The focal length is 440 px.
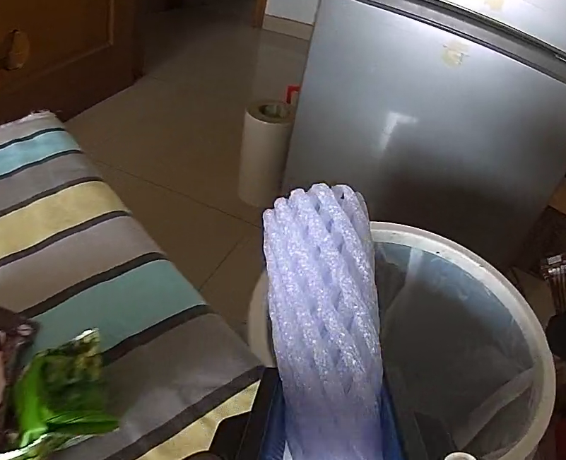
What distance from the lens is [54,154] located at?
33.8 cm

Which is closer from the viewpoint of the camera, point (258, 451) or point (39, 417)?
point (258, 451)

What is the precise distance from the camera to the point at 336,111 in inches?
28.87

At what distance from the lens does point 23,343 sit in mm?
194

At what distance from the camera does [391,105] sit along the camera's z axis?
678 millimetres

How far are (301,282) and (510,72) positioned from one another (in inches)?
23.67

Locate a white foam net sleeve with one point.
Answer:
(326, 380)

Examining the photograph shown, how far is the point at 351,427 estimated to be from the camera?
10.0cm

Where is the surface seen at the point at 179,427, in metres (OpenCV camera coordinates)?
(-0.051, 0.092, 0.186)

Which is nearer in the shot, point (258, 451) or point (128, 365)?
point (258, 451)

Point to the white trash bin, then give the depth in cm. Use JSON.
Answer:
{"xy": [523, 331], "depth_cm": 32.2}

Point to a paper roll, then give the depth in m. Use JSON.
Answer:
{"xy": [263, 147], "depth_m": 1.013}

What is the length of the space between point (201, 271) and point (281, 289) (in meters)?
0.846

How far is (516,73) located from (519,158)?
0.144 meters

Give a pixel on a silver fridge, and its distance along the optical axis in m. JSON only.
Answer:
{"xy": [481, 20], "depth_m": 0.543}

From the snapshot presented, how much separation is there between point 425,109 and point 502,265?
1.096 ft

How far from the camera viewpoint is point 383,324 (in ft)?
1.399

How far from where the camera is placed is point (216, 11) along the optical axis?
2.703 meters

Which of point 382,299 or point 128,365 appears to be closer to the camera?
point 128,365

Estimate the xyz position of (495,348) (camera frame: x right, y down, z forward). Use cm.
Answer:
(19.2, 10.7, 35.0)

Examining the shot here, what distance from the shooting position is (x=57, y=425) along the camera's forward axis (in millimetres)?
140
